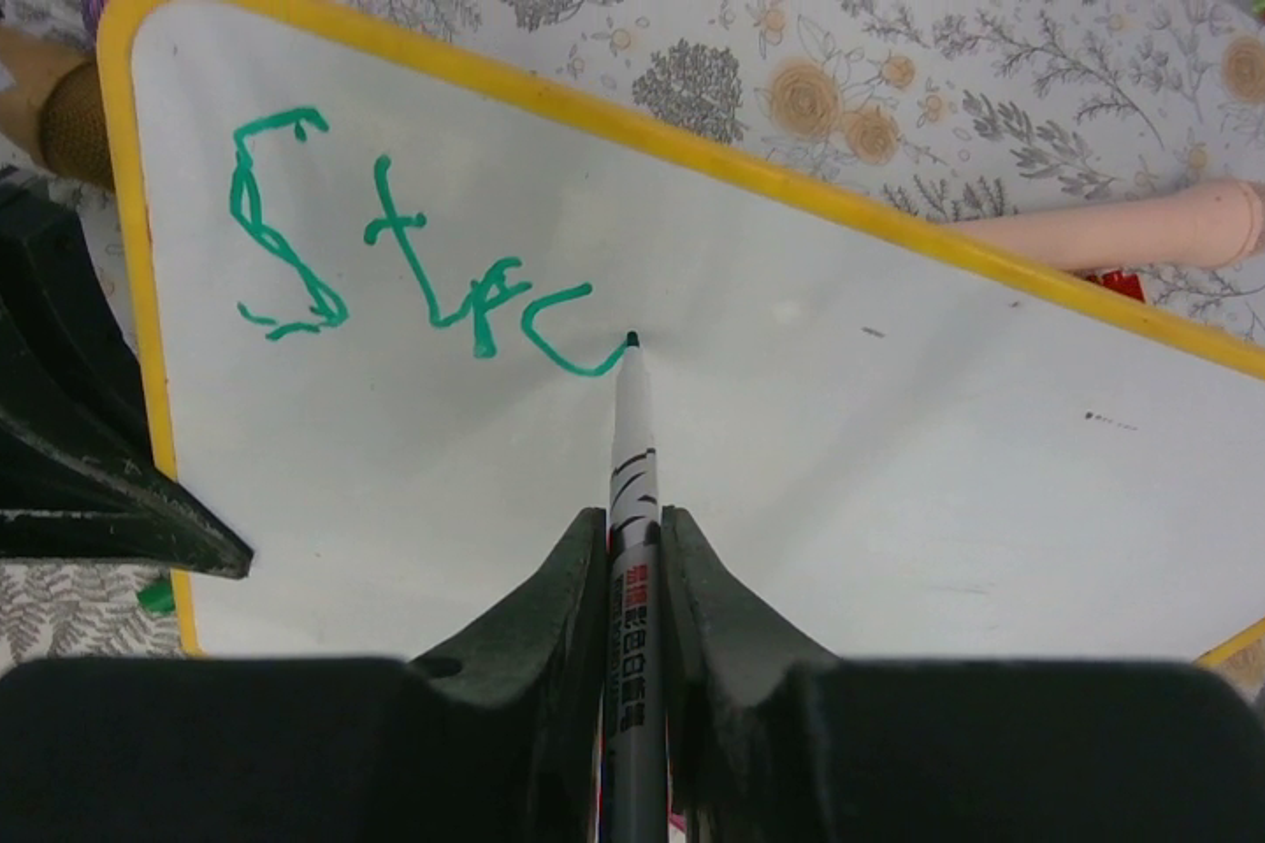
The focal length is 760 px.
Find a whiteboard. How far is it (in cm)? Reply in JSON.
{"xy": [958, 466], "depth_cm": 20.9}
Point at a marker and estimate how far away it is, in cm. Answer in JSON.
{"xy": [633, 782], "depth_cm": 9.1}
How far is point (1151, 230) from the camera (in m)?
0.40
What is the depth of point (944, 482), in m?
0.21
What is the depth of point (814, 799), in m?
0.03
